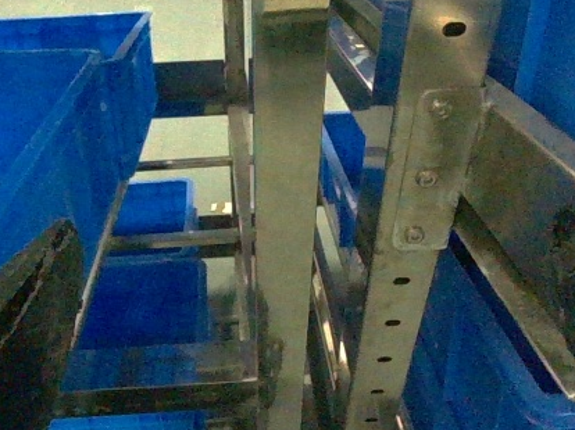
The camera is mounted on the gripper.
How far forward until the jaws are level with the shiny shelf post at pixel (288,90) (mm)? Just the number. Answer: 183
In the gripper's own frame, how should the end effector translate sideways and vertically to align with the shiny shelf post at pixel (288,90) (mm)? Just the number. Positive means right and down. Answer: 11, 41
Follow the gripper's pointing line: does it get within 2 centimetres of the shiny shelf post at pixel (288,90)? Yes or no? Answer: No
